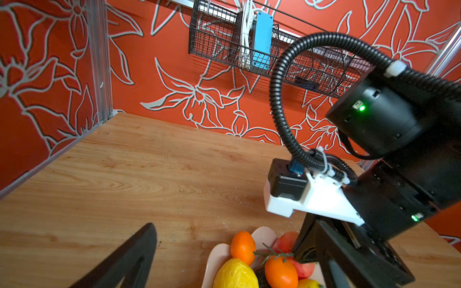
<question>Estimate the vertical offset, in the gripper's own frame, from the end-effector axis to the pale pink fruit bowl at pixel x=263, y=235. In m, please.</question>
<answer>0.179 m down</answer>
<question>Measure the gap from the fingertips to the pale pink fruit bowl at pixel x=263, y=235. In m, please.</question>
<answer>0.222 m</answer>
